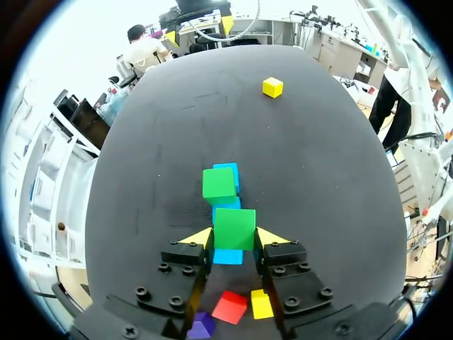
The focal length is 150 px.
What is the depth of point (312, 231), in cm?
16.4
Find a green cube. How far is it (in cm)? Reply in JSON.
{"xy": [235, 225], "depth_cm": 10.7}
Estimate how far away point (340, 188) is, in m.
0.182
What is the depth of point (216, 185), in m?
0.142
